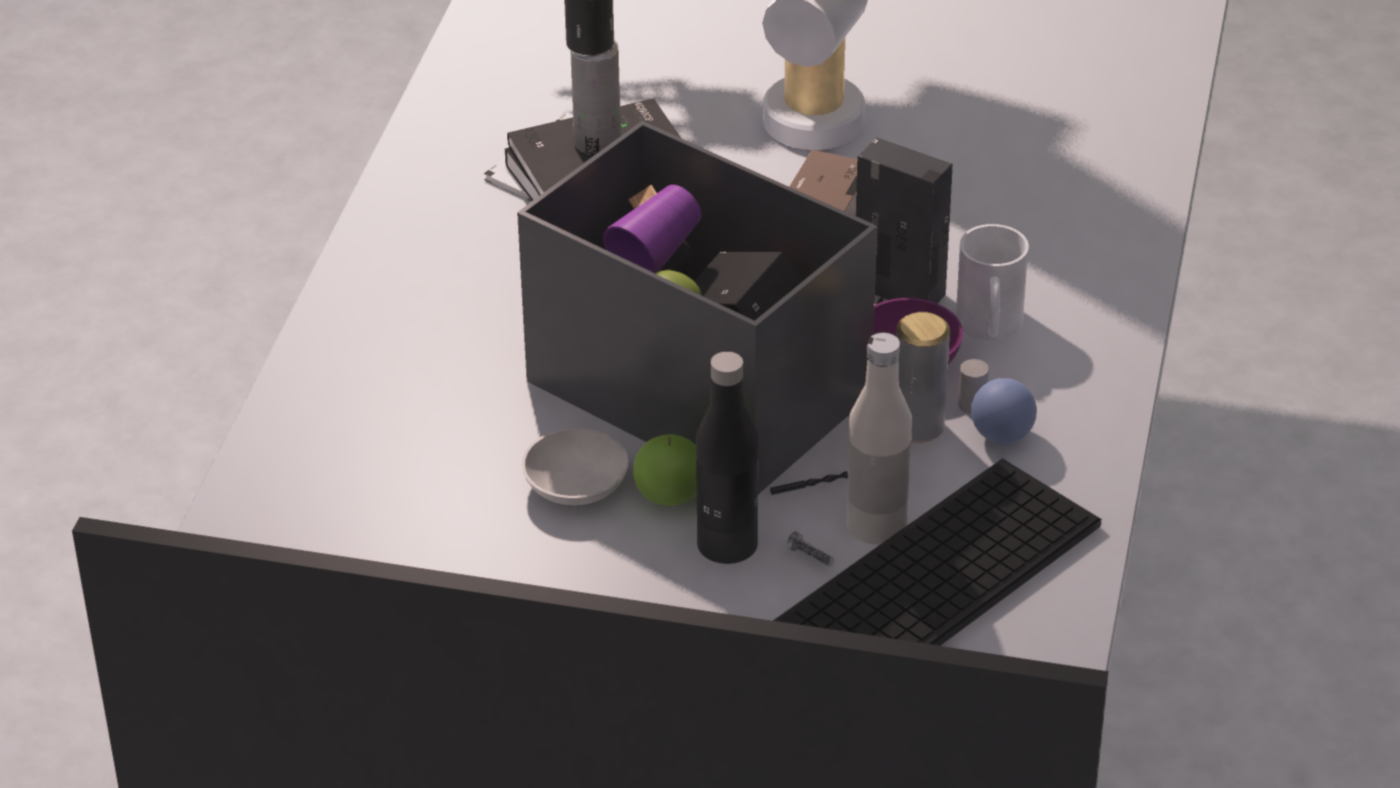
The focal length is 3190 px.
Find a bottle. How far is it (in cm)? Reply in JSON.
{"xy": [879, 448], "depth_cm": 306.3}
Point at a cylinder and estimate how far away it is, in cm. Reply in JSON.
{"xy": [971, 382], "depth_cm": 326.7}
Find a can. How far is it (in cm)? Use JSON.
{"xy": [924, 372], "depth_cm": 319.6}
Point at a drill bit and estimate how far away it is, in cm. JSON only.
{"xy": [805, 483], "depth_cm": 320.4}
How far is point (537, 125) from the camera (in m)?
3.607
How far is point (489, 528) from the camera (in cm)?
316.6
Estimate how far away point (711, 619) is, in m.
2.819
